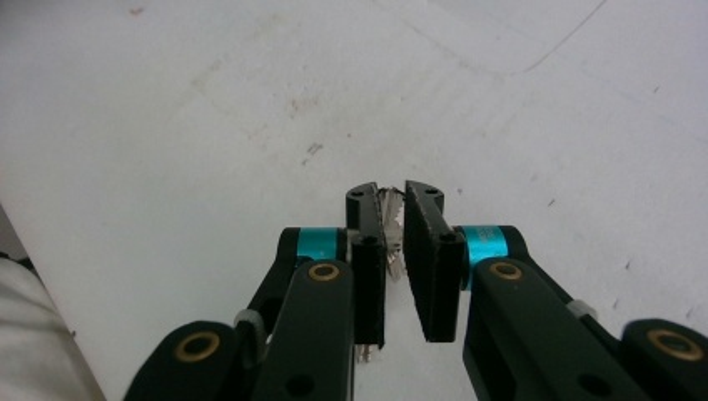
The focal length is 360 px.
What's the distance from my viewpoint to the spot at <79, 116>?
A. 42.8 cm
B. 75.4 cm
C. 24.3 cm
C
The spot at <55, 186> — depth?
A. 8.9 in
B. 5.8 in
A
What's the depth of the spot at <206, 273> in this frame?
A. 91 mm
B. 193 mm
B
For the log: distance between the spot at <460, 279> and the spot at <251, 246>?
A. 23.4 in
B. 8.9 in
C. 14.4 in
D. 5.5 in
D
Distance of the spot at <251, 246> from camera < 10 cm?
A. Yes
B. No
B
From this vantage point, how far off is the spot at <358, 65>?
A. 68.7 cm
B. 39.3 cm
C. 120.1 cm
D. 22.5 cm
D
